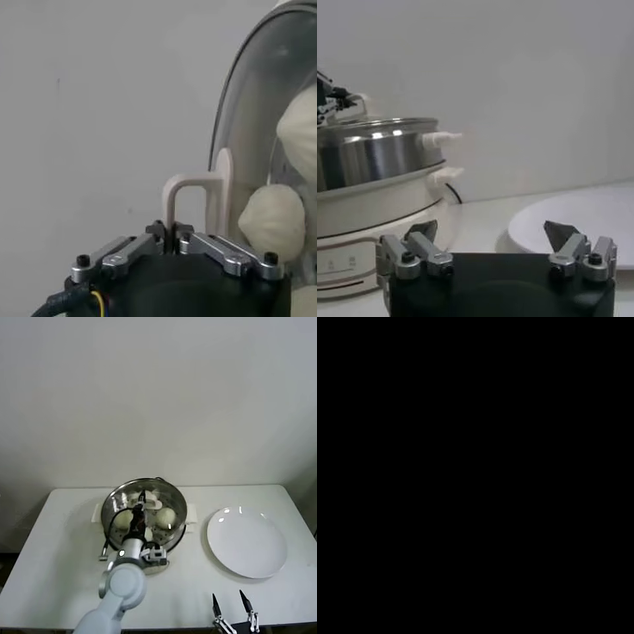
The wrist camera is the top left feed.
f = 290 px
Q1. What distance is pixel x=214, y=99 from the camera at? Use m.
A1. 0.515

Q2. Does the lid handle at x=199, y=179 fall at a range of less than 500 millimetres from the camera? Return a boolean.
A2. True

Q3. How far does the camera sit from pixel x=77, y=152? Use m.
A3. 0.495

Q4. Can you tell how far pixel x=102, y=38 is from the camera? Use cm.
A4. 50.2

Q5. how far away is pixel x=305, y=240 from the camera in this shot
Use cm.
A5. 26.3

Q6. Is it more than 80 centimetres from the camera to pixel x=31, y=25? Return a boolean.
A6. False

